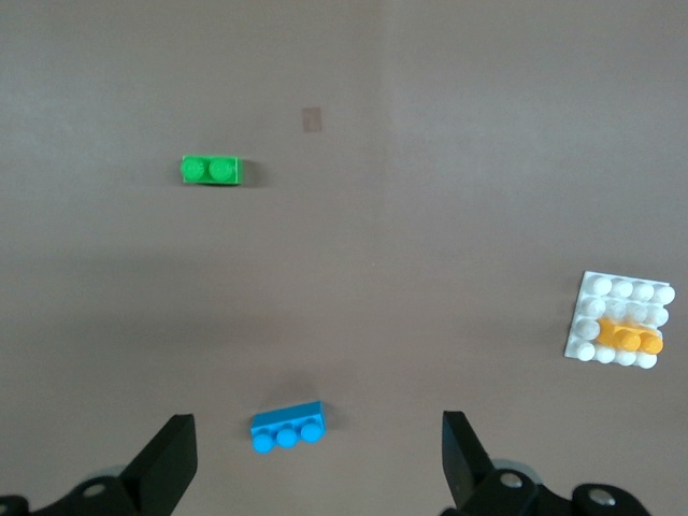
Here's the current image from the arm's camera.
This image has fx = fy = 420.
does the spot at pixel (505, 368) sit further than 300 millimeters away from the lens Answer: Yes
does the blue brick near (288, 427) sit further than 300 millimeters away from the lens Answer: Yes
does the spot at pixel (469, 174) sit further than 300 millimeters away from the lens Answer: Yes
does the block near (629, 339) sit further than 1200 millimeters away from the lens Answer: No
does the spot at pixel (223, 108) sit further than 1000 millimeters away from the lens Answer: No
does the spot at pixel (572, 151) sit further than 900 millimeters away from the lens Answer: No
